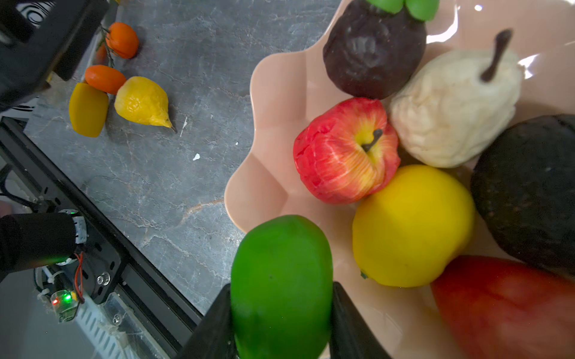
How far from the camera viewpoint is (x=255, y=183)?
0.160 metres

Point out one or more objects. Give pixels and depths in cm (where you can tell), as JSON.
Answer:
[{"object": "beige pear", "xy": [451, 108], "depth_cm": 10.0}, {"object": "mangosteen", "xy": [373, 49], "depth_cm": 11.2}, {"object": "dark avocado", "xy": [529, 192]}, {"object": "yellow lemon", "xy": [410, 226], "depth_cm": 11.8}, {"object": "red apple", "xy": [342, 156], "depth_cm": 11.8}, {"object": "peach-pink fruit bowl", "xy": [267, 102], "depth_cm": 16.2}]

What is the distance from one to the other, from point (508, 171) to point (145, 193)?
13.26 inches

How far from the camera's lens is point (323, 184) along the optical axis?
13.3 cm

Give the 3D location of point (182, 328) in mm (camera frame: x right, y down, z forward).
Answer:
(-110, 158, 226)

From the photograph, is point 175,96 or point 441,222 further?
point 175,96

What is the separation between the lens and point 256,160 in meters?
0.165

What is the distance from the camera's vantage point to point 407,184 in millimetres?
125

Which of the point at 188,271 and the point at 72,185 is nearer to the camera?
the point at 188,271

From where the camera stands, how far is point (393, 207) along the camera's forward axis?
0.404 ft

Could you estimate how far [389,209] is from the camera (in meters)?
0.124

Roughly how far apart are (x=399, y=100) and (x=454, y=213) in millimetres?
72

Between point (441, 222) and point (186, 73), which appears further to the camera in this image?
point (186, 73)

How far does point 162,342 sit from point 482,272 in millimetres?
302

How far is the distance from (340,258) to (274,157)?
0.095m

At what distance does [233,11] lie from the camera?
0.836 ft

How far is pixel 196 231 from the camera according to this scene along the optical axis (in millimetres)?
236

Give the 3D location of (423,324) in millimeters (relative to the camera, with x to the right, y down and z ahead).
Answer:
(96, 92, 134)
